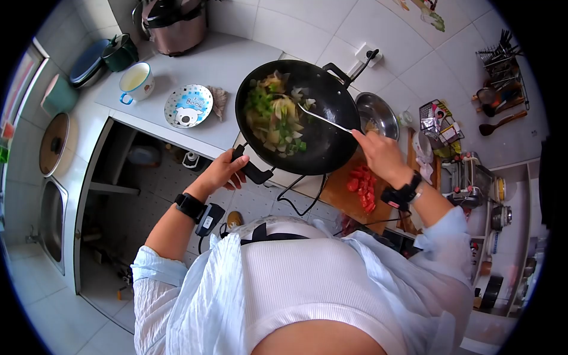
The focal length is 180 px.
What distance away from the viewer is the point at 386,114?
28.20 inches

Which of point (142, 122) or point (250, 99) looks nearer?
point (250, 99)

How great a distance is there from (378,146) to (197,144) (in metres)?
0.54

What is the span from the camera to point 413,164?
2.513ft

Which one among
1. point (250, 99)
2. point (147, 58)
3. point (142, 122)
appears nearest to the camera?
point (250, 99)

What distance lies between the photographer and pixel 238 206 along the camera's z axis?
1274mm

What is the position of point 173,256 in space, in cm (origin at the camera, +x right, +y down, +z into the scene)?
(-20.0, 14.3, 26.8)

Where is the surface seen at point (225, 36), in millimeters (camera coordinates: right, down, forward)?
(-268, -679, 654)

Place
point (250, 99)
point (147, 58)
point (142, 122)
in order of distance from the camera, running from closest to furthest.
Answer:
1. point (250, 99)
2. point (142, 122)
3. point (147, 58)

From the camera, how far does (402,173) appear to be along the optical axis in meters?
0.30

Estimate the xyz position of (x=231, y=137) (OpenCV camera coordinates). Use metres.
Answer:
(-0.181, -0.141, 0.609)

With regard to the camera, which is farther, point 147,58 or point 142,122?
point 147,58

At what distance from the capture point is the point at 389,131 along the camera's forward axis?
0.74 meters

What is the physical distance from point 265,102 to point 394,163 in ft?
1.19

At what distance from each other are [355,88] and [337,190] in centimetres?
50.8

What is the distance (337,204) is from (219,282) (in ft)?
1.76

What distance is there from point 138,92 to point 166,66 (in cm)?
24.8

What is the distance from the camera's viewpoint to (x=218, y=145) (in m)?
0.59

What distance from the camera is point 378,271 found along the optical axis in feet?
0.67

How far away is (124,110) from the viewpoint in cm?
50.5

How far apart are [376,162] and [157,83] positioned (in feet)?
2.87

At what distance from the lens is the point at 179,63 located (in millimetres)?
615
